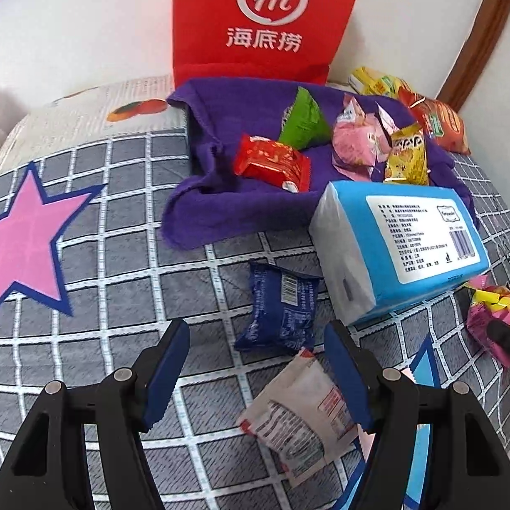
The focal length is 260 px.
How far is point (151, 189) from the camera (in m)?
0.202
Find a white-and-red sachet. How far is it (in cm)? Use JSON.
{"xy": [299, 410], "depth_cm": 12.3}
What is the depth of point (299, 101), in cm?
20.4
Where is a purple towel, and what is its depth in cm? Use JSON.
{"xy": [236, 102], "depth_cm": 26.4}
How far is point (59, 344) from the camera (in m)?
0.132
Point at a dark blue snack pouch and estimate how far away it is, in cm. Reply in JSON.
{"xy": [282, 310], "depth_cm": 15.5}
